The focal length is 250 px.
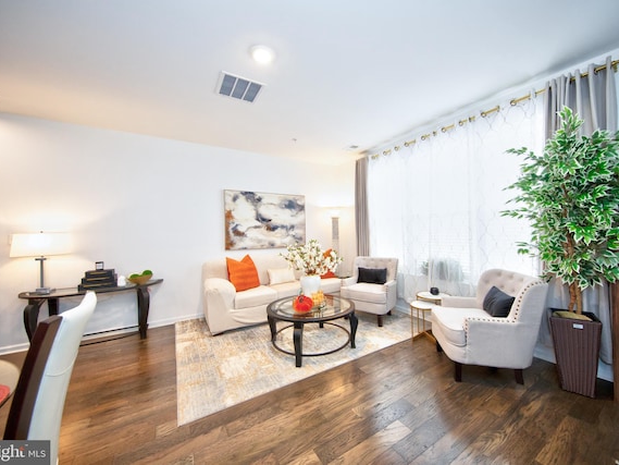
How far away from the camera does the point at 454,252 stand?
9.77 ft

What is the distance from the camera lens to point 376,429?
1580mm

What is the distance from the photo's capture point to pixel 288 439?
1.55m

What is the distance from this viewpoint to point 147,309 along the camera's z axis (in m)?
3.24

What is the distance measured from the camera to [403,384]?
201cm

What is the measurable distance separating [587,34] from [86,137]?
514 centimetres

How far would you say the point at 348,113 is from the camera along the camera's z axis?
293 cm

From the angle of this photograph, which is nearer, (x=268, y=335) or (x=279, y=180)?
(x=268, y=335)

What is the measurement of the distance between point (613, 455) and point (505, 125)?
105 inches

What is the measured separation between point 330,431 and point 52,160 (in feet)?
13.6

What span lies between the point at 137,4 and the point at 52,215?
2.78m

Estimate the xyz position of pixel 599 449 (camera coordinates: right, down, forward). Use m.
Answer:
(1.67, 1.24, 1.31)

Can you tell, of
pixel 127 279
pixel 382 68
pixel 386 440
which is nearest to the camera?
pixel 386 440

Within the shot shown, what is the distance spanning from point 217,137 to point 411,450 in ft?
12.9

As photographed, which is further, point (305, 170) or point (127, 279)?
point (305, 170)

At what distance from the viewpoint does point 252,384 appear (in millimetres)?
2123

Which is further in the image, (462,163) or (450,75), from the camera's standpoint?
(462,163)

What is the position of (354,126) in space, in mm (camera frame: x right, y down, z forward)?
(618, -1420, 3276)

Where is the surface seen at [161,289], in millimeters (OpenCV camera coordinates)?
(-2078, 802, 3634)

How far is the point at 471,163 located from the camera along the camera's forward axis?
8.98 feet

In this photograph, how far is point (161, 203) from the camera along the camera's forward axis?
12.0ft

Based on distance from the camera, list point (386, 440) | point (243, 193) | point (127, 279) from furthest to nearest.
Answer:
point (243, 193) > point (127, 279) > point (386, 440)

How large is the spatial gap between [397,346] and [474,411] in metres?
1.00
